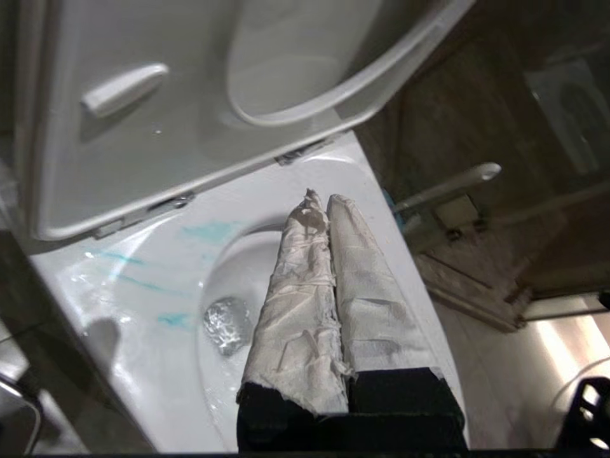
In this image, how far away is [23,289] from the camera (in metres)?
0.660

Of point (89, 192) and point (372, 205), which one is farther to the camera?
point (372, 205)

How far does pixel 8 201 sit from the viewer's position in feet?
1.009

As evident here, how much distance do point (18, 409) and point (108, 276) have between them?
0.175 m

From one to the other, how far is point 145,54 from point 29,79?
5.1cm

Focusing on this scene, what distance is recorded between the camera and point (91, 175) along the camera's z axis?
25.7 centimetres

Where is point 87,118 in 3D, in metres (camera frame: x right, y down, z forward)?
(-0.111, -0.056, 0.204)

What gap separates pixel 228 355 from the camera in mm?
577

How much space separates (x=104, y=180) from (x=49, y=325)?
1.730ft

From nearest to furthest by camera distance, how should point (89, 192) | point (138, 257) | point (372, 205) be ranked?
point (89, 192)
point (138, 257)
point (372, 205)

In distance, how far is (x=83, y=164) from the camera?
23.9 centimetres

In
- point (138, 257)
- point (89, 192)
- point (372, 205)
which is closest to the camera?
point (89, 192)

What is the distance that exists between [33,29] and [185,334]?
0.277 meters

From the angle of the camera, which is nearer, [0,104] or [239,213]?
[0,104]

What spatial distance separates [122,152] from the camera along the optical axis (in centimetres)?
25.6

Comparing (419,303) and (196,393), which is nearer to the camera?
(196,393)

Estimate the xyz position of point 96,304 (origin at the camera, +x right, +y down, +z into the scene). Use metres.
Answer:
(-0.174, 0.063, 0.335)

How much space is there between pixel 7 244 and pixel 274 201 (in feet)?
1.697

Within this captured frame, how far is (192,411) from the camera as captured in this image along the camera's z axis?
35.6 centimetres

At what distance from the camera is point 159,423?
1.109 feet

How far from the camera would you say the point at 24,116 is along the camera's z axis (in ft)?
0.637

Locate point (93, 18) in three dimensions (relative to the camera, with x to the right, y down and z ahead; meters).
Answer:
(-0.082, -0.082, 0.156)

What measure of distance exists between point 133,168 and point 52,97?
0.365 feet
